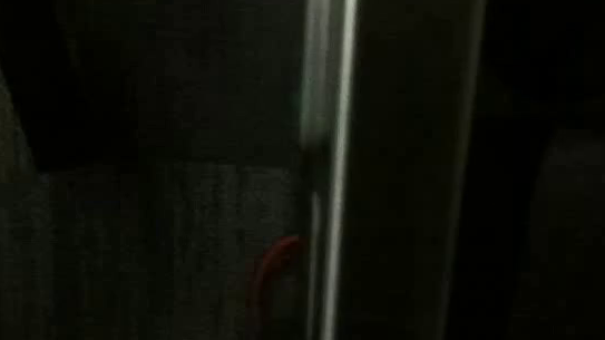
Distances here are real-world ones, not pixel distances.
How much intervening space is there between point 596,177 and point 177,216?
874mm

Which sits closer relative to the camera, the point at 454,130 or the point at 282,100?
the point at 454,130

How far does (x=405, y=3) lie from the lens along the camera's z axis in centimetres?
10.9

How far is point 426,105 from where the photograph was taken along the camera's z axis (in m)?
0.11

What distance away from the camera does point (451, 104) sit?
0.11 metres

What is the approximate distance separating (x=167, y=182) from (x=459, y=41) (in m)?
0.90

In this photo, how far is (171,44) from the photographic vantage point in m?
0.94

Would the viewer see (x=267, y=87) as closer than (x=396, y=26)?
No

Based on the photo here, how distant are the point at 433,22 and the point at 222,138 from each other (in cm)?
87.1

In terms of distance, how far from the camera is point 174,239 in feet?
3.33

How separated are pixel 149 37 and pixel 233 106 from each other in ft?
0.39

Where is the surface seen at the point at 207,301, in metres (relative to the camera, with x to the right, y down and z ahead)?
(-0.119, 0.168, 1.043)

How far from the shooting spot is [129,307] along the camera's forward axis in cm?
104.2

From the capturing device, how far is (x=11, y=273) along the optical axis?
1023 millimetres

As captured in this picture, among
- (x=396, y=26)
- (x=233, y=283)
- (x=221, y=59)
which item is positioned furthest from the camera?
(x=233, y=283)

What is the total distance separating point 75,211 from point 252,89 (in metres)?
0.26

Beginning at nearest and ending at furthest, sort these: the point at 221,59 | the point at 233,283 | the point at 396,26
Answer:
the point at 396,26 → the point at 221,59 → the point at 233,283

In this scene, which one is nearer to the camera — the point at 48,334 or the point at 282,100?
the point at 282,100

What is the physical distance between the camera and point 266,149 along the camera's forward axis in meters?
0.98

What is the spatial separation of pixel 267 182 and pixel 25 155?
0.28 meters

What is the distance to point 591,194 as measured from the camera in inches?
6.21

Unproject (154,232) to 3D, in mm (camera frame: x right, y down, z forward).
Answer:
(-179, 77, 1009)

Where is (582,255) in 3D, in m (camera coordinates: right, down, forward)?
(0.057, 0.017, 0.161)
